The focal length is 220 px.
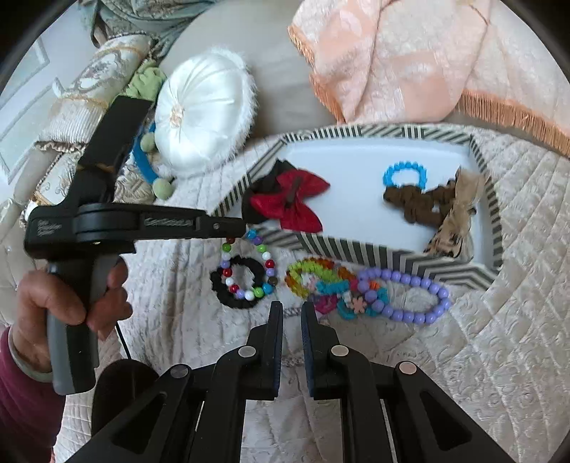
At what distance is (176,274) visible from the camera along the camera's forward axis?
0.959 ft

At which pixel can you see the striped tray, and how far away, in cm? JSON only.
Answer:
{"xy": [356, 249], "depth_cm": 17.4}

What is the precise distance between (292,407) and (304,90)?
582 mm

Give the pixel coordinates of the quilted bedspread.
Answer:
[481, 338]

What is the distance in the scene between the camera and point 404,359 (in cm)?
12.8

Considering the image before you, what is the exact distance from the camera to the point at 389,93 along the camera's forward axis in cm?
31.0

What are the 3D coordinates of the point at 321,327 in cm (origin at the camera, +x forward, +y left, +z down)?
(9.5, -1.6, 3.4)

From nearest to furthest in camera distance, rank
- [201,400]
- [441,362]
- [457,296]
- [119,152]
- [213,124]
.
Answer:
[201,400] → [119,152] → [441,362] → [457,296] → [213,124]

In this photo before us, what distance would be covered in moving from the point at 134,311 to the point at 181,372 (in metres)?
0.326

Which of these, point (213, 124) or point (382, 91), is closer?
point (382, 91)

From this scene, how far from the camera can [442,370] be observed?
0.109 m

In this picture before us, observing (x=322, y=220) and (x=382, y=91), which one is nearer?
(x=322, y=220)

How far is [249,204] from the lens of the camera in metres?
0.260

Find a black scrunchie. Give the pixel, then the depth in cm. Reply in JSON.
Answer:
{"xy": [238, 285], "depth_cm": 22.0}

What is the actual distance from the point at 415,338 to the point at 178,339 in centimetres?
24.2

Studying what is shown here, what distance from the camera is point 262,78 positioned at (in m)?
0.429

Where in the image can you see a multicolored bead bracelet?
(249, 268)

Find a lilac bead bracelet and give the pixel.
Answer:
(409, 295)

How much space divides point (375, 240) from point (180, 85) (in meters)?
0.600

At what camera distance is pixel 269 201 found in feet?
0.784

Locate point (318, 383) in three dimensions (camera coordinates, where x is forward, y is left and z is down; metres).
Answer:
(0.064, -0.011, 0.044)

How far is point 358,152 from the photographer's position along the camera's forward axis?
306mm
